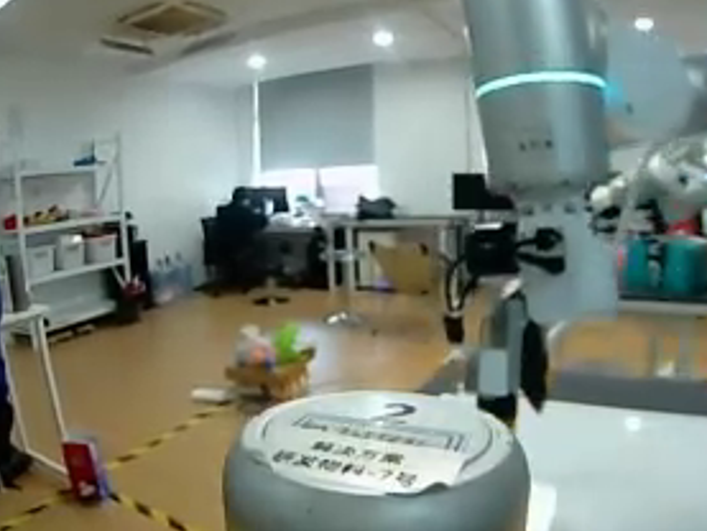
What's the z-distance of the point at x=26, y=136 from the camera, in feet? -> 13.6 feet.
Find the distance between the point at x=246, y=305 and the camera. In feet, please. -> 16.7 feet.
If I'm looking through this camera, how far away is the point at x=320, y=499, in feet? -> 0.2 feet.
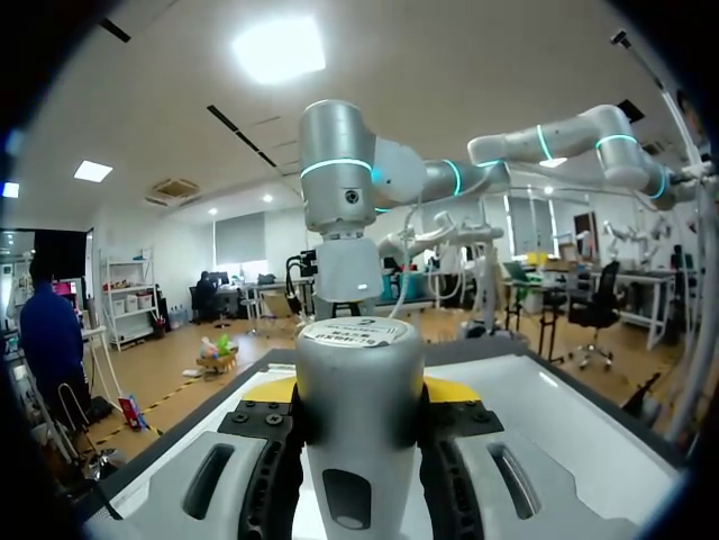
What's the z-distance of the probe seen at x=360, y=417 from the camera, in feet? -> 0.2 feet.
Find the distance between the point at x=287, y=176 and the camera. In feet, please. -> 11.7 feet.
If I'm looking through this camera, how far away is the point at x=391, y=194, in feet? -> 1.1 feet.
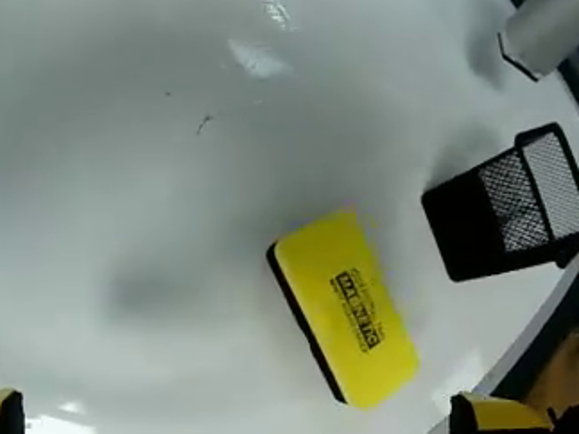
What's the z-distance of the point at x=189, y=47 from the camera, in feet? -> 0.8 feet.
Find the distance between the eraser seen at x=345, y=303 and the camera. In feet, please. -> 0.7 feet.
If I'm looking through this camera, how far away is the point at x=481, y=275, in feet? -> 0.8 feet.
